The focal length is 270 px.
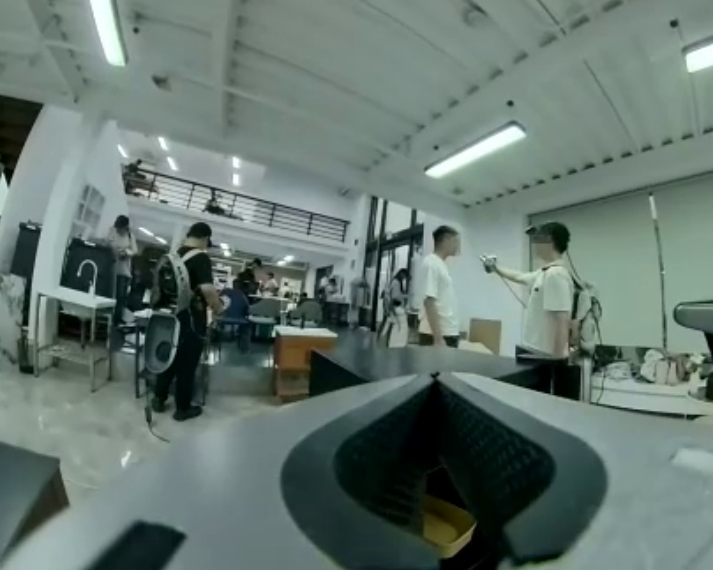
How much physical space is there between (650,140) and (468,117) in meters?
1.99

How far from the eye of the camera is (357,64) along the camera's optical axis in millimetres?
1659

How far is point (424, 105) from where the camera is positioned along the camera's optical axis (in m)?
1.96

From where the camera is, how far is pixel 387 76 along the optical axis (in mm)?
1731

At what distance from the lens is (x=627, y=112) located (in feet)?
3.89

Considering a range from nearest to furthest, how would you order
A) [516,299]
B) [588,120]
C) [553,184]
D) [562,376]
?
[562,376]
[588,120]
[553,184]
[516,299]

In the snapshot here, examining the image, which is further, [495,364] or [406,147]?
[406,147]

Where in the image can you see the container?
(447, 528)

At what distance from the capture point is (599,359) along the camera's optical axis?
2319mm

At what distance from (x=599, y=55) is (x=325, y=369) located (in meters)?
2.33

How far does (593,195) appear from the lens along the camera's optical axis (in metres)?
2.19

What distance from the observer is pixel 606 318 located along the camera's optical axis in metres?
2.25

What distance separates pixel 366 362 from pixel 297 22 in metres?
2.11

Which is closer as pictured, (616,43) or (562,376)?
(562,376)

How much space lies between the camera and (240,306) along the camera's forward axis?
12.331ft

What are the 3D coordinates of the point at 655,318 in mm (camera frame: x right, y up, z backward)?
(3063, -528, -1725)

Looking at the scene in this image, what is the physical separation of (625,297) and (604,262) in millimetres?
497

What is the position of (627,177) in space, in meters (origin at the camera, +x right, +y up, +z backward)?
(2.897, 1.112, -1.776)
